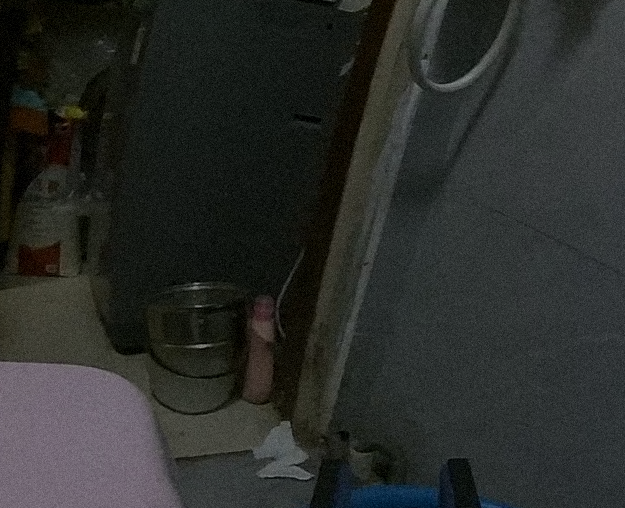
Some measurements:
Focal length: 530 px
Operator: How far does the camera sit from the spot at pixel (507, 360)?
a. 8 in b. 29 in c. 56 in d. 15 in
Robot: b
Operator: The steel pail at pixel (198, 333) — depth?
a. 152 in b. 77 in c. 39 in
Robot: c
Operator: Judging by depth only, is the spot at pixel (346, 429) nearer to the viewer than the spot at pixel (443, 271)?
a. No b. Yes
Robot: a
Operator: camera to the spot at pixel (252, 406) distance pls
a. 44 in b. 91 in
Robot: a
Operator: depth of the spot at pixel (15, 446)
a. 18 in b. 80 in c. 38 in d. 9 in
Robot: d
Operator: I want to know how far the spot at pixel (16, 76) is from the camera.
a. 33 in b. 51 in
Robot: b
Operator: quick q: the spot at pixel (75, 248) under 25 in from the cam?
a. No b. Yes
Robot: a
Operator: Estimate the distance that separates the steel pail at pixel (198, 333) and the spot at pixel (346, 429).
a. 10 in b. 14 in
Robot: b
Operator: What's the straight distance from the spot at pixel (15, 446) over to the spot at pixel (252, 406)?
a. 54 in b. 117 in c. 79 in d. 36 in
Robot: d
